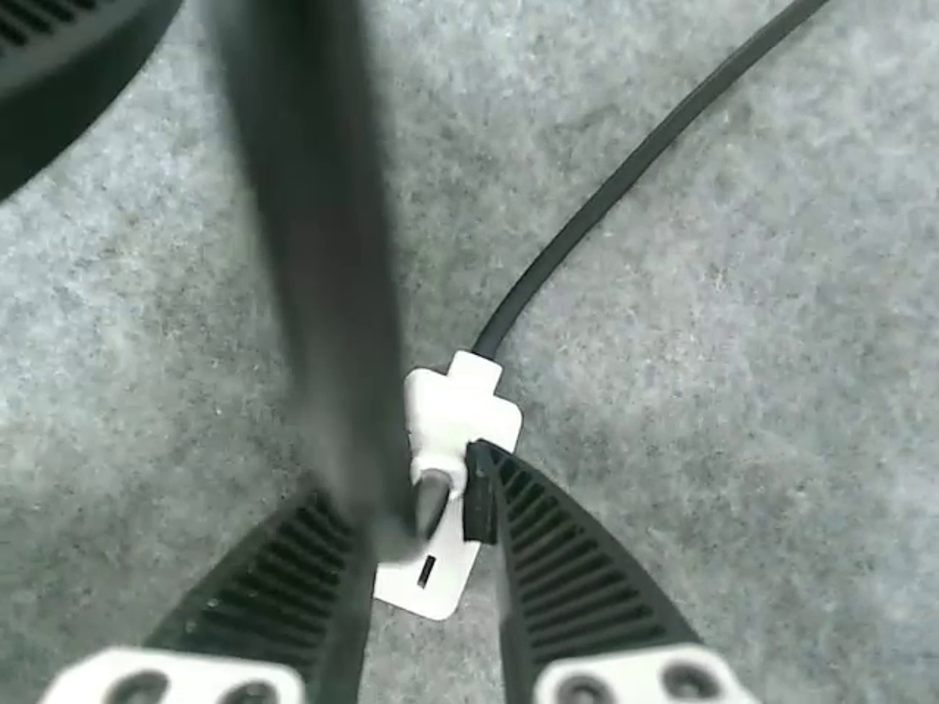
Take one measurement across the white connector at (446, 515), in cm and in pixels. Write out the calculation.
Actual span: about 5.7 cm
Edge pixels: (431, 618), (470, 354)
Apparent span = sqrt((470 - 431)^2 + (618 - 354)^2) = 267 px
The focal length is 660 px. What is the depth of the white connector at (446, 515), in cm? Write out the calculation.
Depth = focal length * actual span / apparent span = 660 * 5.7 / 267 = 14.1 cm
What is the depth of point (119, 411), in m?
0.158
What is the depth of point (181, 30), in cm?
15.6
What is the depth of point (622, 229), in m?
0.159
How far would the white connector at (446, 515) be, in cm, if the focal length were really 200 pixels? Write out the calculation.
Depth = focal length * actual span / apparent span = 200 * 5.7 / 267 = 4.3 cm
